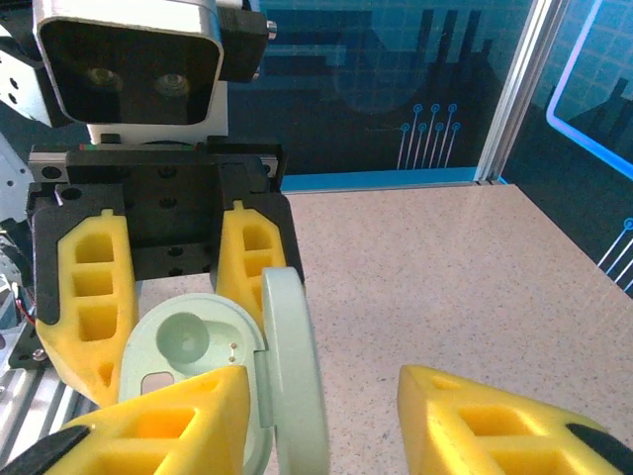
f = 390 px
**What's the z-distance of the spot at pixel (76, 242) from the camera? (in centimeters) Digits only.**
11.9

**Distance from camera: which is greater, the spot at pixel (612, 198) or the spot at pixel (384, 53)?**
spot at pixel (384, 53)

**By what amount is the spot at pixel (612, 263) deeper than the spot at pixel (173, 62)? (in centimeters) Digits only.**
49.5

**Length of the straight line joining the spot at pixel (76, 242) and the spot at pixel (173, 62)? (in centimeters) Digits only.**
6.3

